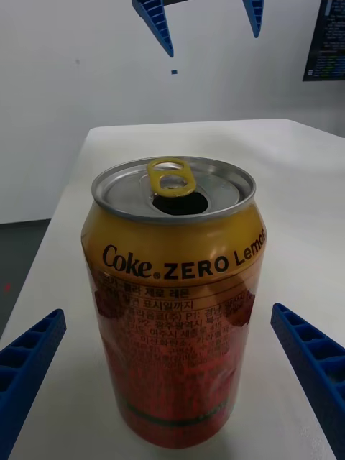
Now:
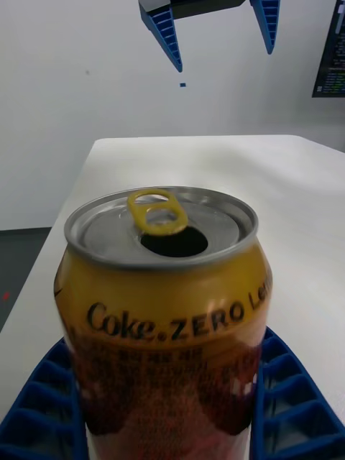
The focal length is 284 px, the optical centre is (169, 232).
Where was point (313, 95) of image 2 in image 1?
[304, 79]
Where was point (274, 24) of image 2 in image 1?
[260, 8]
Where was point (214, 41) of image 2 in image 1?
[204, 27]
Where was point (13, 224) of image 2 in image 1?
[10, 218]
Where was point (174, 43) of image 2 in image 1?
[165, 29]
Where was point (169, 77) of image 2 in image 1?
[161, 65]
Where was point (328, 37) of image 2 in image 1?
[318, 19]
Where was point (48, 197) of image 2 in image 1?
[44, 189]
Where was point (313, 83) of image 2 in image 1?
[303, 67]
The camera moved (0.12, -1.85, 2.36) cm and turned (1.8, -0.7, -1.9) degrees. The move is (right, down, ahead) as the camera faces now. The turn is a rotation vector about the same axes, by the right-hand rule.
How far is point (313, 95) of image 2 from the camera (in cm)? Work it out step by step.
In image 1: (304, 79)
Lens distortion: small
With the camera's turn undone = (304, 79) rotated by (-1.8, 0.7, 1.9) degrees = (311, 94)
Disparity in x = 311 − 313 = -2 px, too small to triangulate
Depth ≈ 132.4 cm
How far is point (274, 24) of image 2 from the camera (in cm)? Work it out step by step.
In image 1: (260, 8)
Lens distortion: too large to triangulate
Depth ≈ 32.2 cm
